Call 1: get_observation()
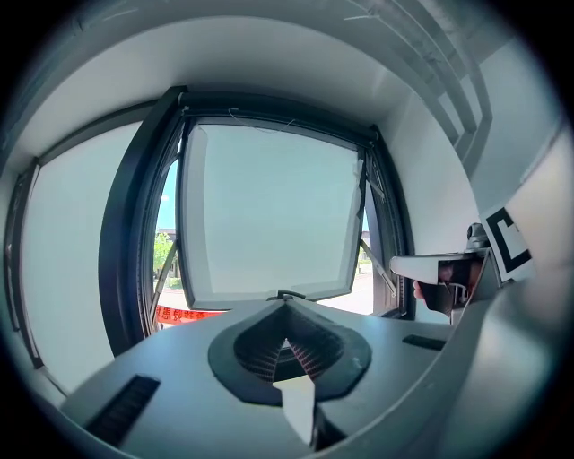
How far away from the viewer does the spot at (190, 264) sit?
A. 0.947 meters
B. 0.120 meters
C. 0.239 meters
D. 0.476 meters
D. 0.476 meters
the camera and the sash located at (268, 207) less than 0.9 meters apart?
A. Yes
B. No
A. Yes
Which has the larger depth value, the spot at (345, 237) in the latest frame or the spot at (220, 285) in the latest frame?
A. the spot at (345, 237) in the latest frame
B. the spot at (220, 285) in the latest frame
A. the spot at (345, 237) in the latest frame
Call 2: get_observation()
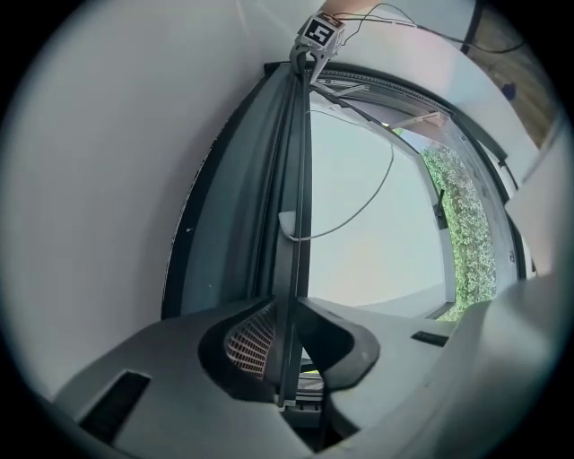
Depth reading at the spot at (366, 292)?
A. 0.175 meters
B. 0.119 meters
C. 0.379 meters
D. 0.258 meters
D. 0.258 meters
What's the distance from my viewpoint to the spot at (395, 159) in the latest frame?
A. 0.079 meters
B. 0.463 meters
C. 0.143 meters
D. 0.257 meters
B. 0.463 meters
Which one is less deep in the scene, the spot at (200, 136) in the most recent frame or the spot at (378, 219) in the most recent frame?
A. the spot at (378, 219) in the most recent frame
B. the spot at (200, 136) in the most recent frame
B. the spot at (200, 136) in the most recent frame
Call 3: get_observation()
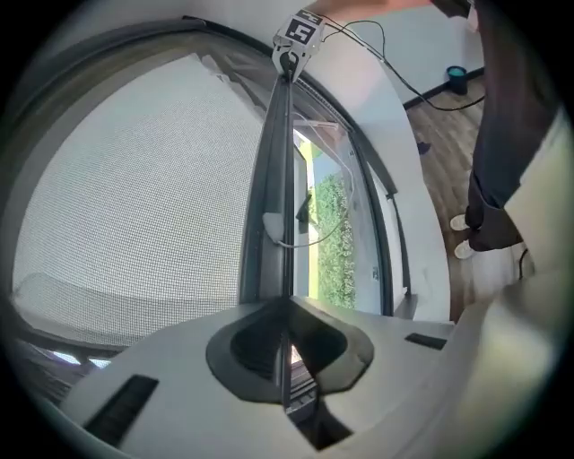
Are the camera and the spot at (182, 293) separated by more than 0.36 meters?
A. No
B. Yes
A. No
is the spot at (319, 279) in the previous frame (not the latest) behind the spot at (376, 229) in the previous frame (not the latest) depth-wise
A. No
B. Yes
A. No
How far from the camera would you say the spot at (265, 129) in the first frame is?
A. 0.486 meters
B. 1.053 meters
A. 0.486 meters
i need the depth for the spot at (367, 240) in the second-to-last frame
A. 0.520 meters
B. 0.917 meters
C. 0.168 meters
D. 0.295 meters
D. 0.295 meters
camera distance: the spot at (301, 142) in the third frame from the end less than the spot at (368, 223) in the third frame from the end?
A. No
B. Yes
B. Yes
